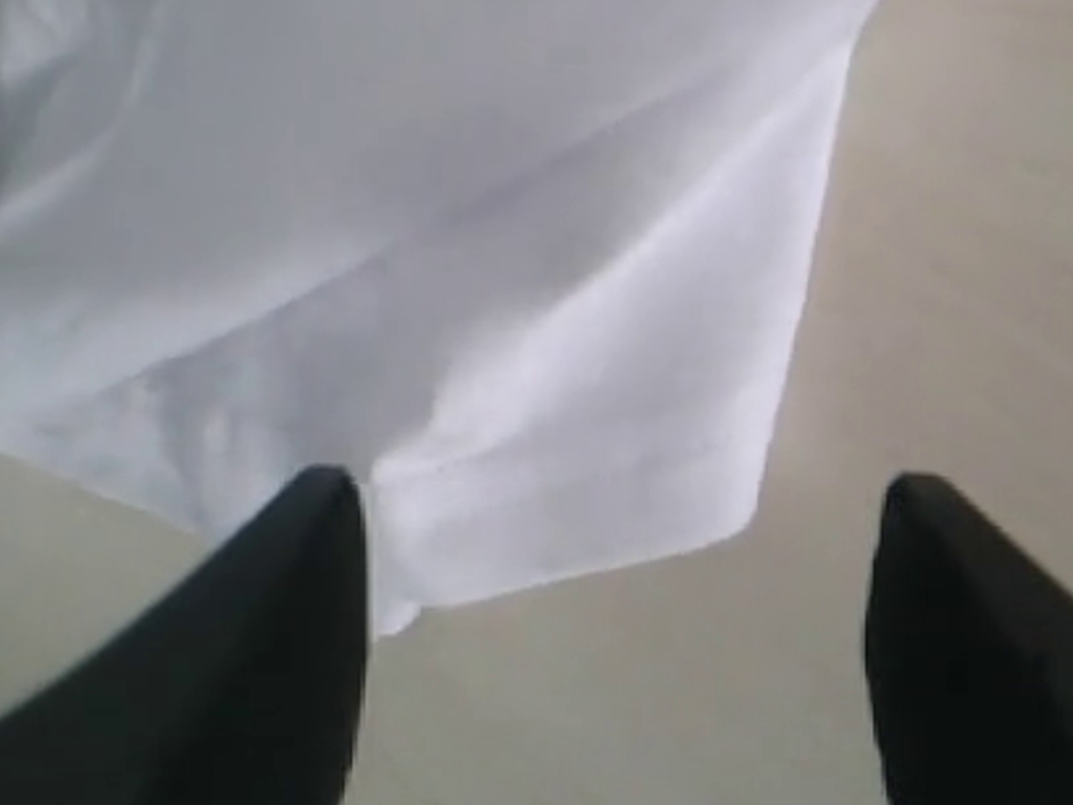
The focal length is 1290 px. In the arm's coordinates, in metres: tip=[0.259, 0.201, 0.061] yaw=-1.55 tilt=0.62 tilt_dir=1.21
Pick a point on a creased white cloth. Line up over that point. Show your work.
Creased white cloth: pixel (358, 103)
Going straight down, the gripper lands at: (872, 411)
Error right in the image ≈ -0.078 m
Error up in the image ≈ 0.038 m
Image right, in the arm's axes = (cos(yaw), sin(yaw)) = (cos(-1.55), sin(-1.55)) = (0.021, -1.000)
Image up, in the arm's axes = (-sin(yaw), cos(yaw)) = (1.000, 0.021)
Move = error right * image right + error up * image up = -0.078 * (0.021, -1.000) + 0.038 * (1.000, 0.021) = (0.036, 0.079) m
Target = tip + move = (0.259, 0.201) + (0.036, 0.079) = (0.295, 0.280) m
Distance to move = sqrt(0.036^2 + 0.079^2) = 0.087 m
Already lined up (within 0.02 m)? 0.087 >= 0.02, so no
